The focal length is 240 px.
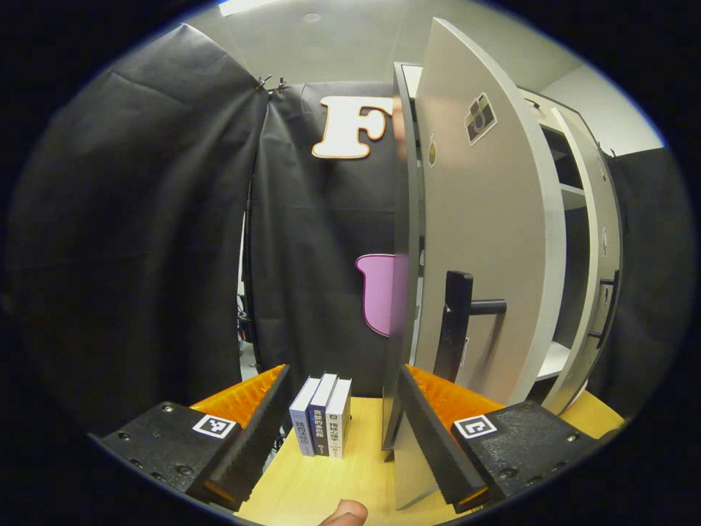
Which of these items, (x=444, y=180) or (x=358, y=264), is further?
(x=358, y=264)

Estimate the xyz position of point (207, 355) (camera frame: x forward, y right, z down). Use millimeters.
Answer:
(499, -388, 283)

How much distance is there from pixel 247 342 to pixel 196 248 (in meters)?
0.40

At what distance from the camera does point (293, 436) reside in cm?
47.5

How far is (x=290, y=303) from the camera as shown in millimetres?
695

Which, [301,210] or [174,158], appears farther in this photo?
[301,210]

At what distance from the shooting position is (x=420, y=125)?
0.30m

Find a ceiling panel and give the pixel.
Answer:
[261,6]

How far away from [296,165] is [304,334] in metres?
0.62

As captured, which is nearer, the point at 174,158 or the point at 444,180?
the point at 444,180

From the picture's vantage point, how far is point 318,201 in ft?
2.23

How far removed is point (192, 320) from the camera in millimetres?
469

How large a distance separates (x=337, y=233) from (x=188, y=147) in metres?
0.50

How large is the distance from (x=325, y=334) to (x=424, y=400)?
2.121 feet

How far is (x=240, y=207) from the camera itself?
603 mm

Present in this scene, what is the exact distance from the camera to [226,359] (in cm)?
55.5

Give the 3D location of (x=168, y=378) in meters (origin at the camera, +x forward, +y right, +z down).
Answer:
(0.365, -0.438, 0.313)

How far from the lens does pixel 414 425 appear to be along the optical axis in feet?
0.31
